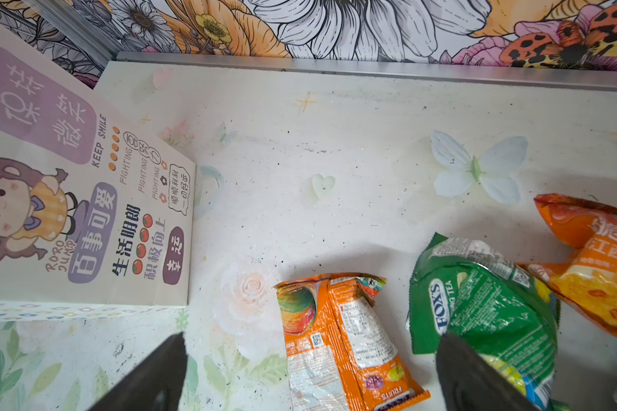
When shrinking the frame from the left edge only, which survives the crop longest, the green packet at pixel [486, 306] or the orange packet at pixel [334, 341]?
The green packet.
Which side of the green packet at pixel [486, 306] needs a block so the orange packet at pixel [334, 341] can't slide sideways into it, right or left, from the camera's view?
Left.
